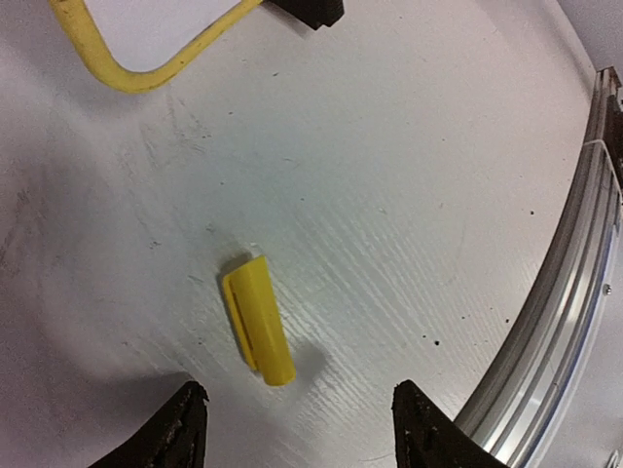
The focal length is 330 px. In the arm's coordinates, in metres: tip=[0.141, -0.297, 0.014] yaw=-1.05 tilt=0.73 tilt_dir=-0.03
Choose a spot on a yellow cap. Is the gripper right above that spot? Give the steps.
Yellow cap: pixel (258, 320)
Where the gripper would land: (290, 386)
Error right in the picture ≈ -0.012 m
Error up in the picture ≈ 0.024 m
Picture right, in the arm's axes = (cos(yaw), sin(yaw)) = (cos(-1.05), sin(-1.05)) = (0.498, -0.867)
Picture up, in the arm's axes = (-sin(yaw), cos(yaw)) = (0.867, 0.498)
Move = error right × picture right + error up × picture up = -0.012 × (0.498, -0.867) + 0.024 × (0.867, 0.498) = (0.015, 0.022) m
Target = tip + move = (0.141, -0.297) + (0.015, 0.022) = (0.156, -0.275) m
Distance to move = √(0.015² + 0.022²) = 0.027 m
Lined up (within 0.02 m)? 0.027 ≥ 0.02, so no
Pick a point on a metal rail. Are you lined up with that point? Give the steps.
Metal rail: pixel (574, 292)
Where the gripper would land: (290, 386)
Error right in the picture ≈ 0.224 m
Error up in the picture ≈ 0.018 m
Picture right, in the arm's axes = (cos(yaw), sin(yaw)) = (cos(-1.05), sin(-1.05)) = (0.498, -0.867)
Picture up, in the arm's axes = (-sin(yaw), cos(yaw)) = (0.867, 0.498)
Move = error right × picture right + error up × picture up = 0.224 × (0.498, -0.867) + 0.018 × (0.867, 0.498) = (0.127, -0.185) m
Target = tip + move = (0.141, -0.297) + (0.127, -0.185) = (0.268, -0.482) m
Distance to move = √(0.127² + (-0.185)²) = 0.224 m
Lined up (within 0.02 m)? 0.224 ≥ 0.02, so no
